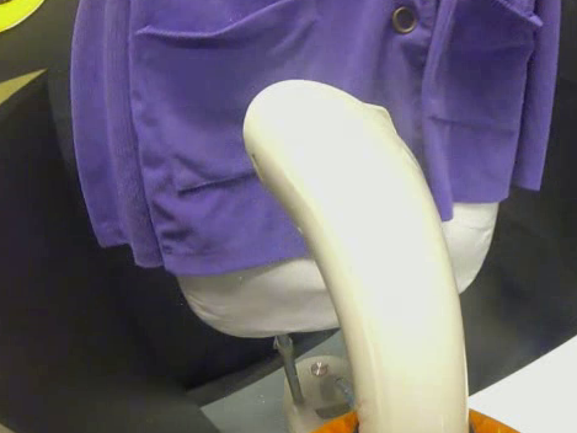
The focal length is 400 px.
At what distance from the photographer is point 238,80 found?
277mm

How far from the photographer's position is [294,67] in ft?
0.924

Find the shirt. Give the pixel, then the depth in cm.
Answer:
(304,31), 27.0 cm

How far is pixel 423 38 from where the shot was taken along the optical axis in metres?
0.269

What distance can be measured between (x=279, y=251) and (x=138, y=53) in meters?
0.205

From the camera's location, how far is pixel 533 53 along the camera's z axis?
284mm

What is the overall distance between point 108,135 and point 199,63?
0.292 feet

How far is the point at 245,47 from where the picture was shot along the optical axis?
10.52 inches

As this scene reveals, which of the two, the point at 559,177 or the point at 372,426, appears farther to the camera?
the point at 559,177

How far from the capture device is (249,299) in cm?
36.4

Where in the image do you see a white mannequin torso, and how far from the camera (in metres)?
(279,295), 0.360 metres

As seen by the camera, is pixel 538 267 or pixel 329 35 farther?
pixel 538 267

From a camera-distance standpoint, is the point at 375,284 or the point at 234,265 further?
the point at 234,265

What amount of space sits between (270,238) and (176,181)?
89 mm

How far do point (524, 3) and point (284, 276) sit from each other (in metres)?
0.341

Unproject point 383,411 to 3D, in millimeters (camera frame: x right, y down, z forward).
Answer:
(22, 60, 95)

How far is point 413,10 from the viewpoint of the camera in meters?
0.256

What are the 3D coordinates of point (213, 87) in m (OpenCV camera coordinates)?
(-0.059, -0.104, 0.275)

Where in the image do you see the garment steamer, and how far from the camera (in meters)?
[384,277], 0.103 meters

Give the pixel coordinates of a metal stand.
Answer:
(293, 381)

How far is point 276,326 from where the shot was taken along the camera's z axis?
387 millimetres
